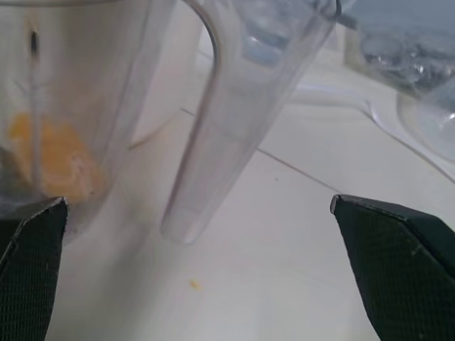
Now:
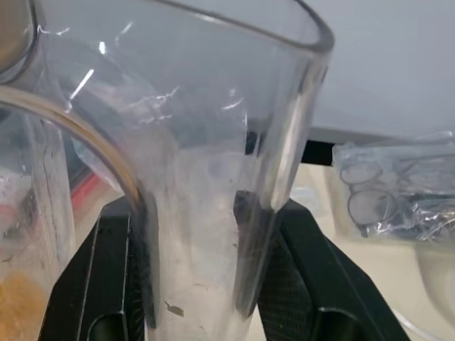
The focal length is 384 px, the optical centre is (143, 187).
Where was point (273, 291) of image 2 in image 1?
on the gripper
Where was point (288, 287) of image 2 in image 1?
on the gripper
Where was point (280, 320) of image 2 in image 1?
on the gripper
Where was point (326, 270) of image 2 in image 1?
on the gripper
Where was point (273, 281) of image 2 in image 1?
on the gripper
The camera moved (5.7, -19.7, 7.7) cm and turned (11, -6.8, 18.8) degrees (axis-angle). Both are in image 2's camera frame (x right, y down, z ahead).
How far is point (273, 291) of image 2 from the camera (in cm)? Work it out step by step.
Match in image 1: it moves with the camera, so can't triangulate
Depth: about 7.4 cm
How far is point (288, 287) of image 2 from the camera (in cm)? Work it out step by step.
Match in image 1: it moves with the camera, so can't triangulate
Depth: about 6.8 cm
